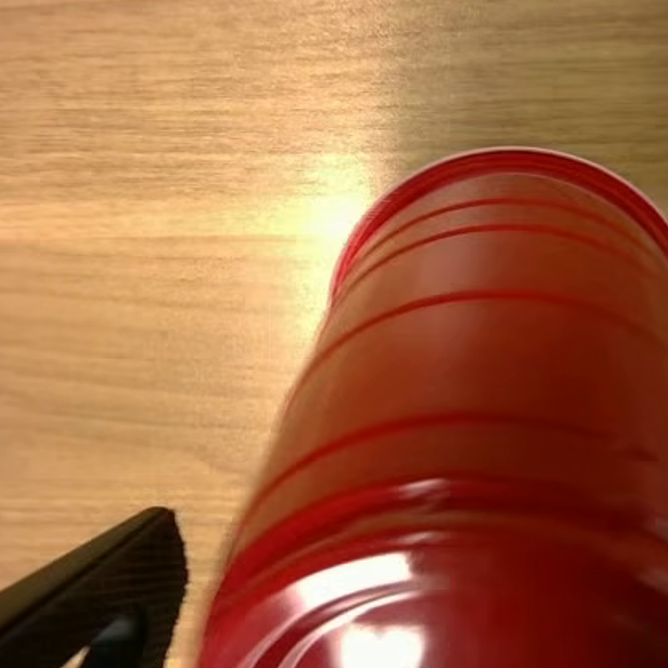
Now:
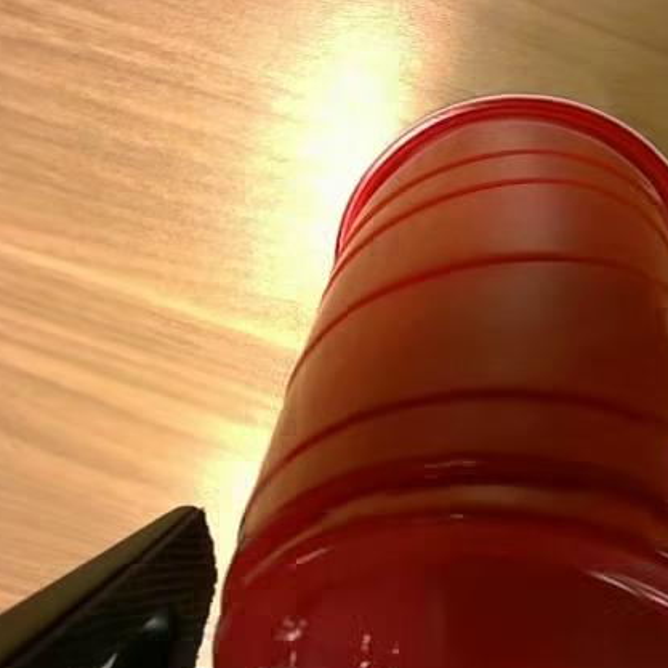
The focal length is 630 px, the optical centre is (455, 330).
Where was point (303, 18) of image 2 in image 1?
out of view
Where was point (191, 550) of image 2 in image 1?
on the gripper
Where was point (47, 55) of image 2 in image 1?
out of view
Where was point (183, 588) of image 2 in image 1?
on the gripper
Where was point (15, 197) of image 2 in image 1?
out of view
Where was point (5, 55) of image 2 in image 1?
out of view
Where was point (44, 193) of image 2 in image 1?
out of view
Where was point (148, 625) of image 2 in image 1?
on the gripper
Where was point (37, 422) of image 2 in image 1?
out of view
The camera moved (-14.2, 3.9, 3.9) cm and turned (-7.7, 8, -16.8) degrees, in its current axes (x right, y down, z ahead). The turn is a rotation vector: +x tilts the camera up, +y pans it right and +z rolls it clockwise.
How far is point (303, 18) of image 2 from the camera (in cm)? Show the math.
In image 1: out of view, so can't triangulate
Depth ≈ 13.8 cm
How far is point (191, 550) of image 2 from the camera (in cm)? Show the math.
In image 1: it moves with the camera, so can't triangulate
Depth ≈ 8.7 cm
